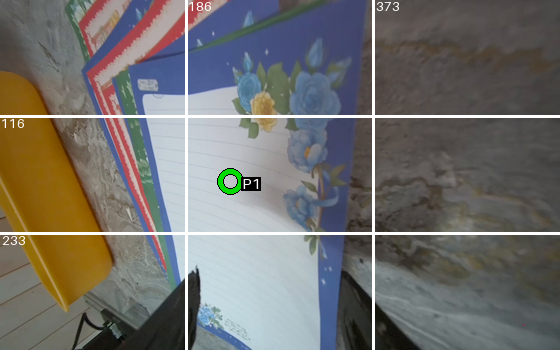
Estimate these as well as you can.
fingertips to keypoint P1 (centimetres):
6
